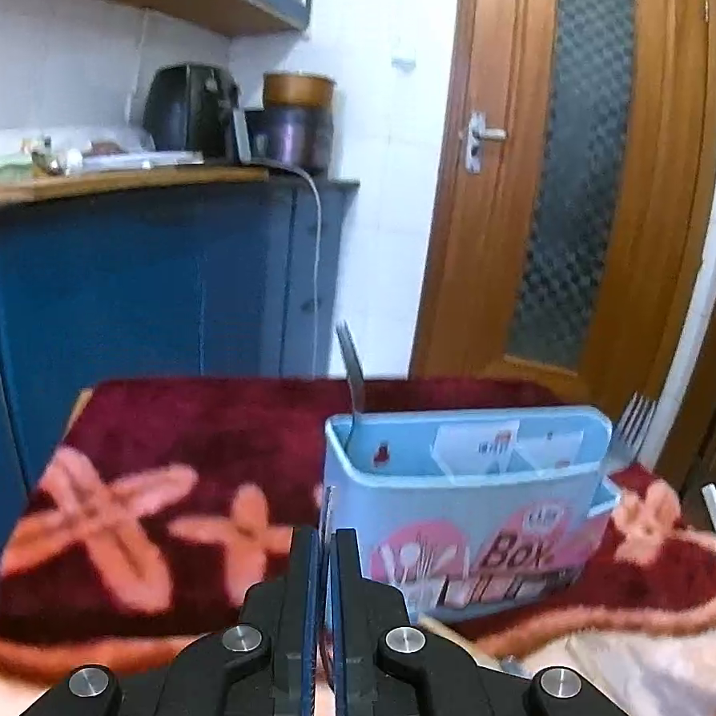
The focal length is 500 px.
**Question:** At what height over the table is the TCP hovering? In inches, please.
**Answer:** About 5.4 inches.

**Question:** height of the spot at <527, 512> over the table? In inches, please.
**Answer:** About 3.1 inches.

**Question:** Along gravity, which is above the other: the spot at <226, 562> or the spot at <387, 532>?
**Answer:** The spot at <387, 532>.

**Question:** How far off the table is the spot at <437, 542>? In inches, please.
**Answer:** About 2.6 inches.

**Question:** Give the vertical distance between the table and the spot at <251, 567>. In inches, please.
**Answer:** About 0.0 inches.

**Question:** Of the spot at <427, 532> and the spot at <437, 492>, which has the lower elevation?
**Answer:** The spot at <427, 532>.

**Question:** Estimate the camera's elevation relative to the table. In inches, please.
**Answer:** About 9.1 inches.

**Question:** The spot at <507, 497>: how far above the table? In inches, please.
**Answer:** About 3.6 inches.

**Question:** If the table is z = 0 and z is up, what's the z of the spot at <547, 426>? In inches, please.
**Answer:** About 3.6 inches.

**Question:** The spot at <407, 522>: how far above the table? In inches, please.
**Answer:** About 3.2 inches.

